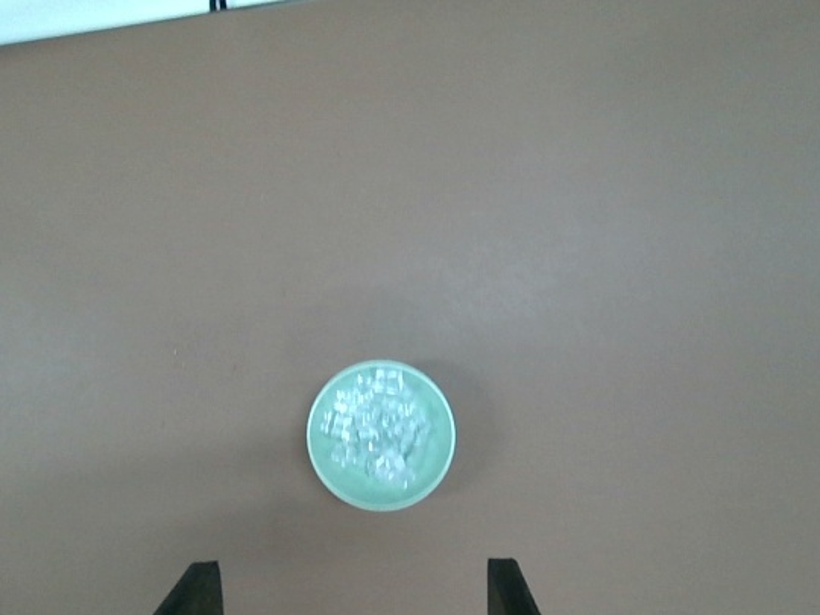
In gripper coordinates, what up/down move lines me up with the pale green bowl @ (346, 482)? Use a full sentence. The up/down offset of the pale green bowl @ (346, 482) from the tool axis, in the gripper's frame, is 3.7in down.
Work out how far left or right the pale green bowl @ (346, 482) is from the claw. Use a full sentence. The arm's lateral step to align the jaws with the pale green bowl @ (346, 482) is 1.1in left.
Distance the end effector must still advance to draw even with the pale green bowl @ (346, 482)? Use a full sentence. In the pointing direction, the distance still to close between the jaws and the pale green bowl @ (346, 482) is 15.0in.
